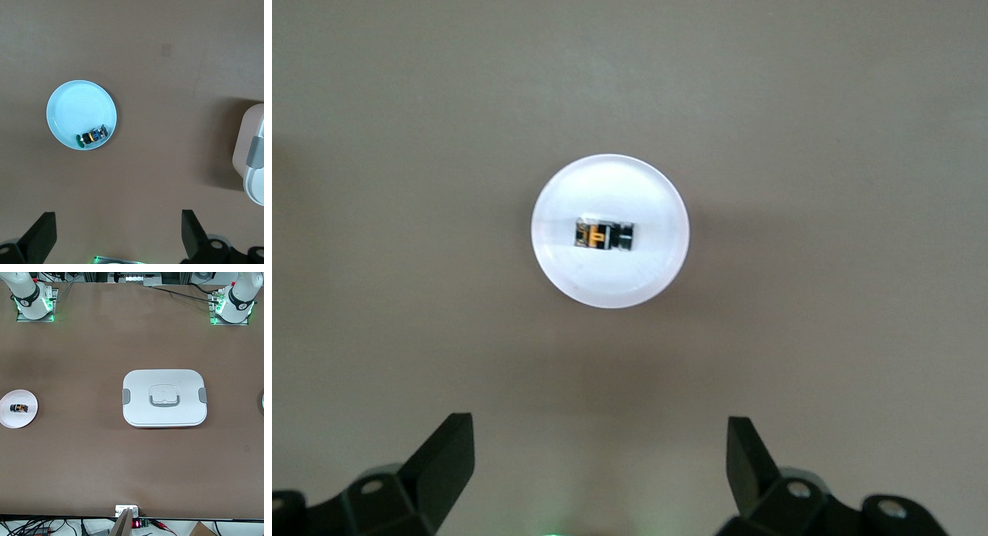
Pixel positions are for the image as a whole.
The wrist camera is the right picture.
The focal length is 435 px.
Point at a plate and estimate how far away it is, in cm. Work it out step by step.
Position in the image: (607, 289)
Edge pixels: (530, 231), (690, 231)
Apparent span = 690 - 530 = 160 px
True span ~ 18.7 cm
Distance from the camera = focal length * true span / apparent span = 435 * 18.7 / 160 = 50.8 cm
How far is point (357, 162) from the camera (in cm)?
50.3
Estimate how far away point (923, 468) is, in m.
0.607
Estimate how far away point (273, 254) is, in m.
0.530
